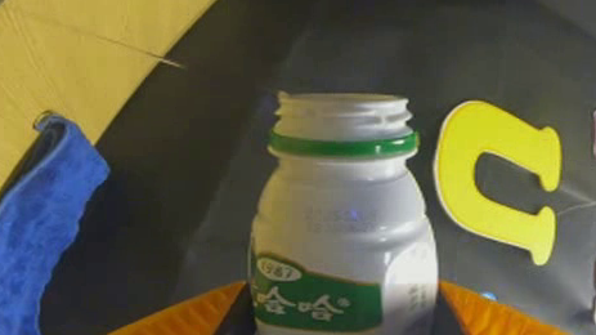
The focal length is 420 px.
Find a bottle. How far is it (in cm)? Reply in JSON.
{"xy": [341, 249], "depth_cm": 10.9}
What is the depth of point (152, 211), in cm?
48.1
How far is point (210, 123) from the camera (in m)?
0.537
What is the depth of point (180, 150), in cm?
51.4
